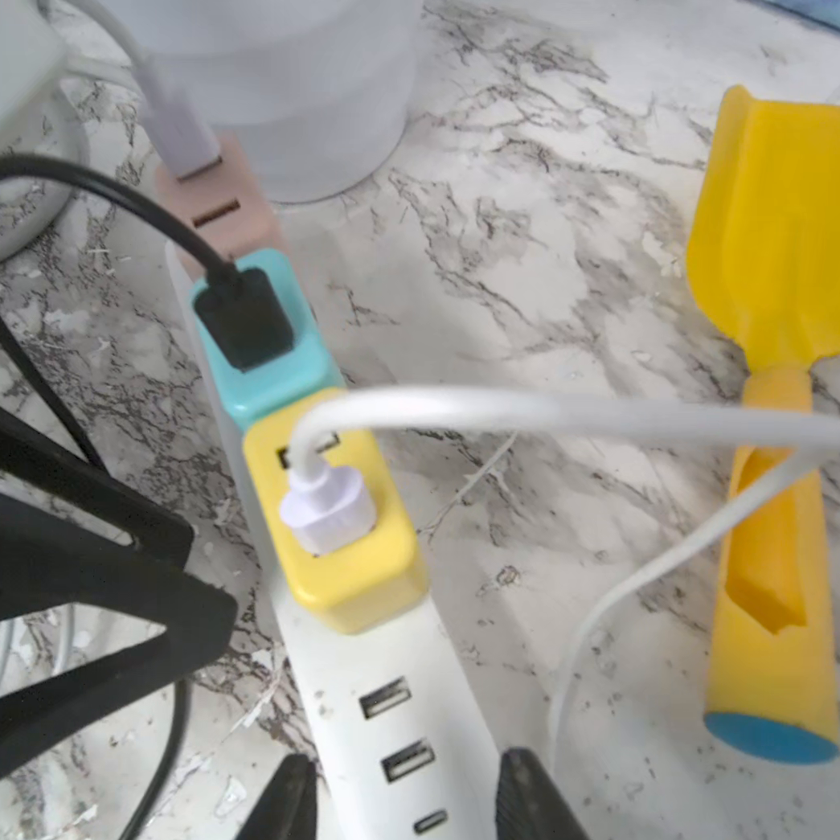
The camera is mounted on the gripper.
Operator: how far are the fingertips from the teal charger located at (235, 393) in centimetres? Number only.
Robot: 7.9
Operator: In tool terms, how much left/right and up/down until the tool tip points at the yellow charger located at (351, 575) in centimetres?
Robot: left: 0.8 / up: 2.9
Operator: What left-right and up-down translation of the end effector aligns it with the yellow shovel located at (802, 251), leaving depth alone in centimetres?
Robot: right: 13.7 / up: 7.1
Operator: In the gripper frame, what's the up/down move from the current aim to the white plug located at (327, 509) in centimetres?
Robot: up: 4.6
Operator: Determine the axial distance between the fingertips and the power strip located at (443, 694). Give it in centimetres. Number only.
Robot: 3.5
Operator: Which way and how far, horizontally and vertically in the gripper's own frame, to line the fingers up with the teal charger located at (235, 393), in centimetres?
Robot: left: 3.5 / up: 5.2
